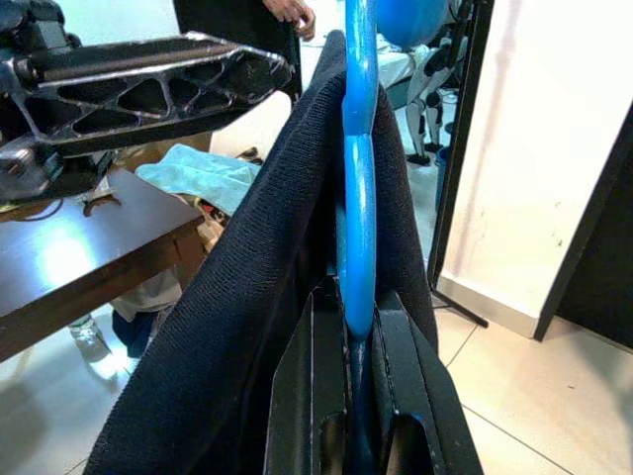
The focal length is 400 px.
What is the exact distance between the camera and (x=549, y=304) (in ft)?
3.392

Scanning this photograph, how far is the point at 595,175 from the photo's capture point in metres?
0.875

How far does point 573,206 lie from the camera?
36.43 inches

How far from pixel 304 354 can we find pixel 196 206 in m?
0.827

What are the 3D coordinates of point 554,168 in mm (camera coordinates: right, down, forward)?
(558, -149, 925)

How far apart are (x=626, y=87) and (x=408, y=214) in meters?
0.954

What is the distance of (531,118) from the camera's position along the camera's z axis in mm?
922

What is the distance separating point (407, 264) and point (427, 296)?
0.054 feet

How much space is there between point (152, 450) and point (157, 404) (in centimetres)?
1.4

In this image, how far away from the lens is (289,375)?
7.1cm

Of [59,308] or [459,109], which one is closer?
[59,308]

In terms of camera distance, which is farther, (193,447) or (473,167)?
(473,167)

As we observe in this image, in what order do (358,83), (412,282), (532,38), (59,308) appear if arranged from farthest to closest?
(532,38) → (59,308) → (412,282) → (358,83)

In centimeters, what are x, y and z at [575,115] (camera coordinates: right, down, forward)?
(56.7, -25.7, 86.5)

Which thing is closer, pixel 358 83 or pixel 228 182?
pixel 358 83

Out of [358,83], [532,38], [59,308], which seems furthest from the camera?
[532,38]

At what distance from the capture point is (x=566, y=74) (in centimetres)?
85.1

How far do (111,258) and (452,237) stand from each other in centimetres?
91.7

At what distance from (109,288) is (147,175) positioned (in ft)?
1.149

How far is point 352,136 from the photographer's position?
0.082 meters

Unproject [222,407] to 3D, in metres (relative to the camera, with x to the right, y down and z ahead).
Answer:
(-0.024, 0.045, 0.101)

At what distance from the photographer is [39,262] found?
23.47 inches

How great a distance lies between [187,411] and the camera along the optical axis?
9.4 centimetres
